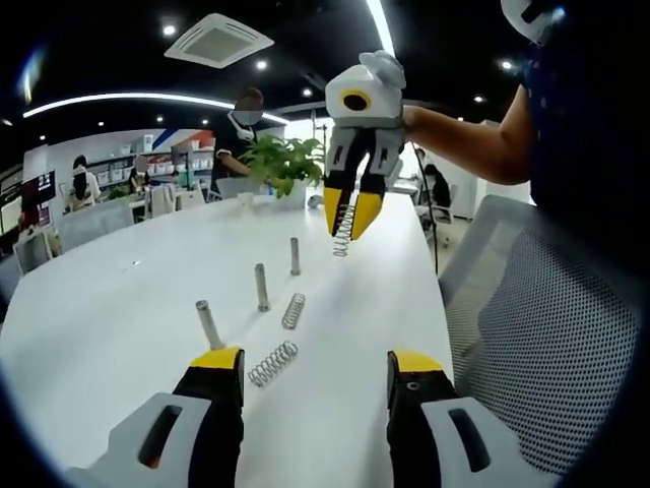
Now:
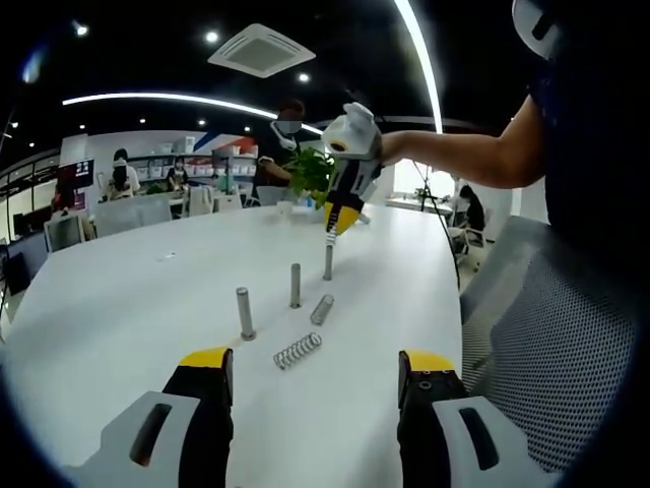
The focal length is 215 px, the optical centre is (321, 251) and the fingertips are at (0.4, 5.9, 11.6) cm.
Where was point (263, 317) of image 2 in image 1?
[232, 326]
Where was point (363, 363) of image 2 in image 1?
[345, 368]
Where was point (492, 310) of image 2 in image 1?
[474, 294]
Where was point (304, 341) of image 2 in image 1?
[278, 351]
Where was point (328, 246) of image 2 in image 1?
[292, 238]
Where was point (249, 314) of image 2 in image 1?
[214, 328]
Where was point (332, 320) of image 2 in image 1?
[305, 322]
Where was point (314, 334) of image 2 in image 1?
[288, 343]
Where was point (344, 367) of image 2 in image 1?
[326, 376]
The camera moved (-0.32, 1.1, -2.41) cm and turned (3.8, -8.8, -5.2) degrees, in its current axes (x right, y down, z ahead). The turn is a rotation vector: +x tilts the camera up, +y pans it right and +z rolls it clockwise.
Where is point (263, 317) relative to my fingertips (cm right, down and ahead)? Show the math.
Match in image 1: (232, 326)
Lens distortion: too large to triangulate
Depth ≈ 24.7 cm
Right of the camera ≈ -7.0 cm
Down from the camera ≈ 8.0 cm
Offset = (right, down, depth) − fingertips = (-7.0, 8.0, 24.7) − (0.4, 5.9, 11.6) = (-7.4, 2.1, 13.1) cm
Is that point where the fingertips would close? no
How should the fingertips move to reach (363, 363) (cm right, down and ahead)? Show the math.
Match in image 1: (345, 368)
Lens distortion: significant, but it mostly cancels in the depth
Without the rotation = (345, 368) rotated by (-3.8, 8.8, 5.2) degrees = (369, 394)
Parallax in y = 394 − 363 = 31 px
Pixels from centre = 394 − 251 = 143 px
Depth = (focal length × move down − pixels from centre × move ahead) / parallax = (215 × 1.1 − 143 × (-2.41)) / 31 = (236.5 − (-344.63)) / 31 = 581.13 / 31 = 18.7 cm
Right of the camera ≈ 4.1 cm
Down from the camera ≈ 10.8 cm
Offset = (right, down, depth) − fingertips = (4.1, 10.8, 18.7) − (0.4, 5.9, 11.6) = (3.7, 4.9, 7.1) cm
Is that point where the fingertips would close? no
